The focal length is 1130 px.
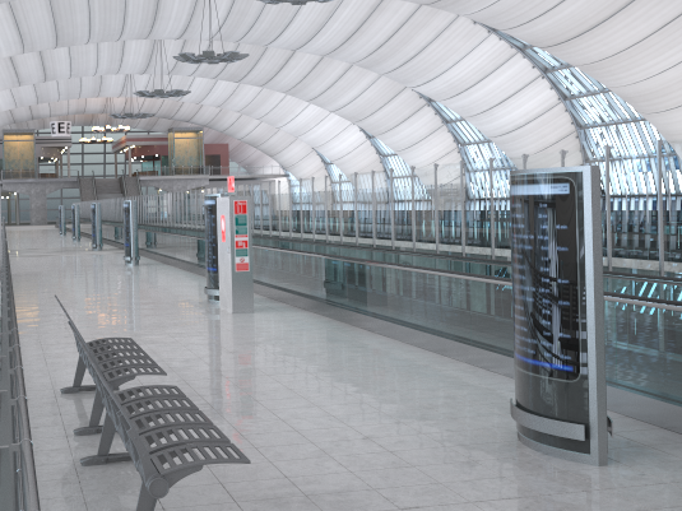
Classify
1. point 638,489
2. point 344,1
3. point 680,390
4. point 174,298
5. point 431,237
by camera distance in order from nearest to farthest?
1. point 638,489
2. point 680,390
3. point 431,237
4. point 174,298
5. point 344,1

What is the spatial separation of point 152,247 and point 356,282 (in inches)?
862

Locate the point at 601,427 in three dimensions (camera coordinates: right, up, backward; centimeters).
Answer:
(162, -107, -721)

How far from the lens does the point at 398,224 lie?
18345 millimetres

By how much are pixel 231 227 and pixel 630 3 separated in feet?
121

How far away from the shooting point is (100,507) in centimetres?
643

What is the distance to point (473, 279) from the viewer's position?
11.7 metres

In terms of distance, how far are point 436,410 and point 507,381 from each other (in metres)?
1.56

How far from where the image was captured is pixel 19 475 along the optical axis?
6.64 m

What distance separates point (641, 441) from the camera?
791cm

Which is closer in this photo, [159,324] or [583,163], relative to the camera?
[583,163]

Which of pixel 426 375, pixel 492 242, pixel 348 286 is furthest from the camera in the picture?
pixel 348 286

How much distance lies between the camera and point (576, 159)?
12.7m

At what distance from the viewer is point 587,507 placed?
6.29 metres

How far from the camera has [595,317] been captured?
7176mm

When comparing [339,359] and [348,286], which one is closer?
[339,359]

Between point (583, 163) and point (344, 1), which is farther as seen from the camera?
point (344, 1)

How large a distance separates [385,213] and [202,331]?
491 cm

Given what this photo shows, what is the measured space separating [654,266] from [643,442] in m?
3.76

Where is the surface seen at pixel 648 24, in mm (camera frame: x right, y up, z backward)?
(13651, 10287, -50795)

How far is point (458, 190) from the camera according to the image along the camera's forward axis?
52.2 ft

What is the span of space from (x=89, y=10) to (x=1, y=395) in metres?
60.1

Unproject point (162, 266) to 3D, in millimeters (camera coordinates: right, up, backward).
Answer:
(-4960, -318, -31216)
